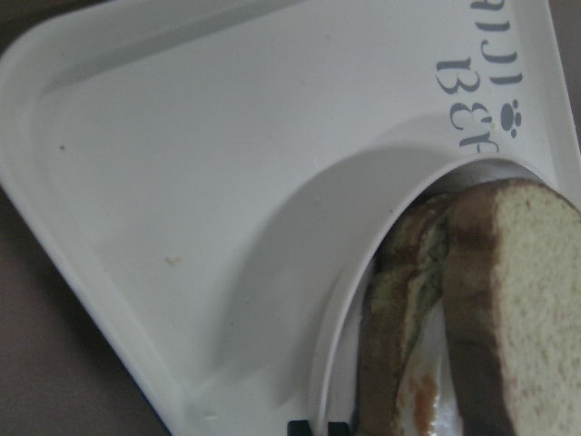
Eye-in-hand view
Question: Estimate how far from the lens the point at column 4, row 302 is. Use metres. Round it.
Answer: About 0.12 metres from the camera.

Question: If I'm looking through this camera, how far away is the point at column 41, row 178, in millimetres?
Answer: Close to 124 millimetres.

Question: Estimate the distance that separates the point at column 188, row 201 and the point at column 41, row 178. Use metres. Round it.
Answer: I get 0.04 metres.

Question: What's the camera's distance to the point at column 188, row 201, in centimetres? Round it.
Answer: It's roughly 15 centimetres from the lens.

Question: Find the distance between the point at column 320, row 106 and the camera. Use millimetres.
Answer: It's about 173 millimetres away.

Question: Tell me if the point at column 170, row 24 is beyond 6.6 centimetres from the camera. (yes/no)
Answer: Yes.

